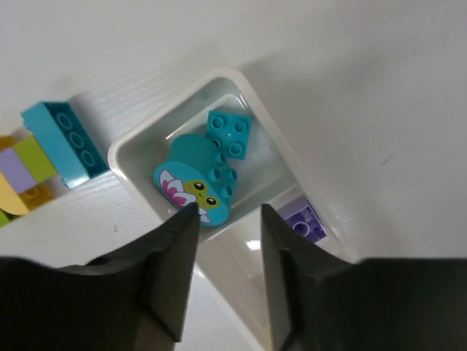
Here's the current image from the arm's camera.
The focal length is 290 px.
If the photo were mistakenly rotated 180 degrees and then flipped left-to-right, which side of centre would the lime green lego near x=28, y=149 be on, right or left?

Left.

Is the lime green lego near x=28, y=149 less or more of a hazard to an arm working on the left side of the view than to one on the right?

More.

